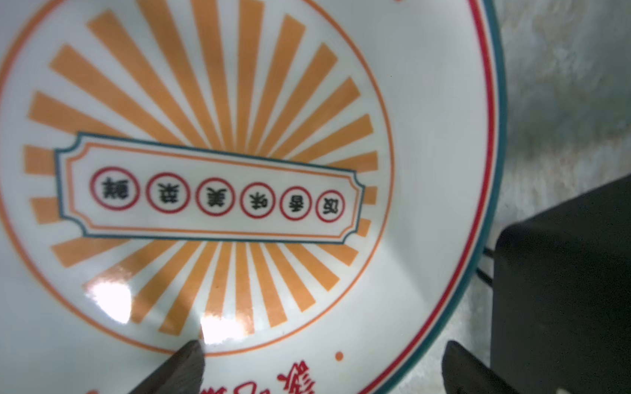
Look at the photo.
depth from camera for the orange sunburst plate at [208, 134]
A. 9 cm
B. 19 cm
A. 9 cm
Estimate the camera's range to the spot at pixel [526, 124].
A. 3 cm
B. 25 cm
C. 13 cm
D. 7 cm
C. 13 cm
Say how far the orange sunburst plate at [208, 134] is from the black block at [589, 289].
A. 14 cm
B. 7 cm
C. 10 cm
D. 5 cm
A. 14 cm
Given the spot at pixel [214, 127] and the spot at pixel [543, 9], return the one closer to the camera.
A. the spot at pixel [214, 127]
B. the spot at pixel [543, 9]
A. the spot at pixel [214, 127]
